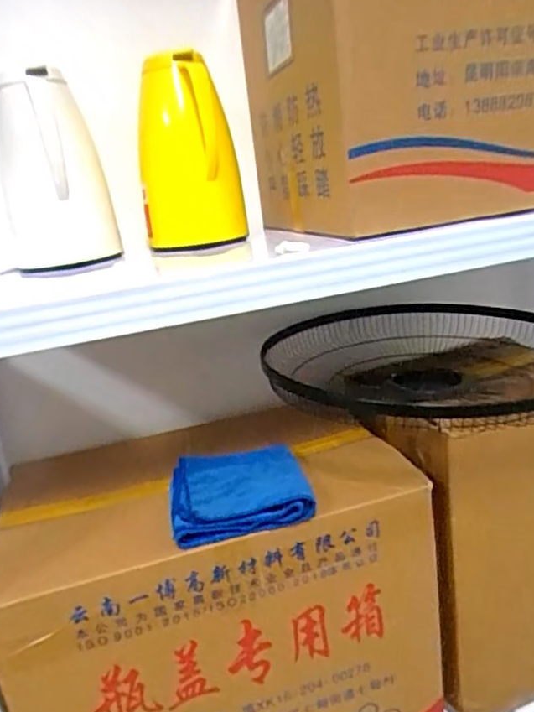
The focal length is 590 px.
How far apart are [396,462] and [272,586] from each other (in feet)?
0.812

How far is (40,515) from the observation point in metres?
0.866

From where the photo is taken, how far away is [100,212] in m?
0.858

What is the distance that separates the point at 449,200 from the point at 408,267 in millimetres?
115

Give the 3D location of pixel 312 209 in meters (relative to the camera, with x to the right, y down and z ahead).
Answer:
(0.065, -0.210, 0.850)

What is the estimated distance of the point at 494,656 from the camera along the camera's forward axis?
0.915 meters

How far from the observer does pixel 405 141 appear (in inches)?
27.79

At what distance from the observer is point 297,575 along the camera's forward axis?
76.0 centimetres

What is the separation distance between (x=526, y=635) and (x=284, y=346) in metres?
0.606

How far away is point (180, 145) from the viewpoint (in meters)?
0.878

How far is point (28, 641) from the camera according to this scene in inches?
27.57

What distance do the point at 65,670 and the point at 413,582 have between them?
18.54 inches

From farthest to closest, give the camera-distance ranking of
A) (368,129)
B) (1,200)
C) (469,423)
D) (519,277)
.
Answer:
1. (519,277)
2. (1,200)
3. (368,129)
4. (469,423)

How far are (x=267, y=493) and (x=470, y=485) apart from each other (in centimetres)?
30.6

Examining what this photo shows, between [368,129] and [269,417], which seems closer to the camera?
[368,129]

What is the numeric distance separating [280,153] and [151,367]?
44.1 cm

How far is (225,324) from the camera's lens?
3.410 feet

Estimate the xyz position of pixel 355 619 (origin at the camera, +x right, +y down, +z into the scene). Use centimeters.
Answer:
(12.1, 36.3, 80.7)

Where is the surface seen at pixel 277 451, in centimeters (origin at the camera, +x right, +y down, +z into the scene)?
(1.5, 14.4, 88.6)

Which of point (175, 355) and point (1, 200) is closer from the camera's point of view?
point (1, 200)

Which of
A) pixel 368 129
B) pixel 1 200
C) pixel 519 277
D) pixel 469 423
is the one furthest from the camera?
pixel 519 277

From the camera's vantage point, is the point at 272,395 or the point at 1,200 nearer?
the point at 1,200

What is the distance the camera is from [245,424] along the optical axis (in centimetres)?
112.5
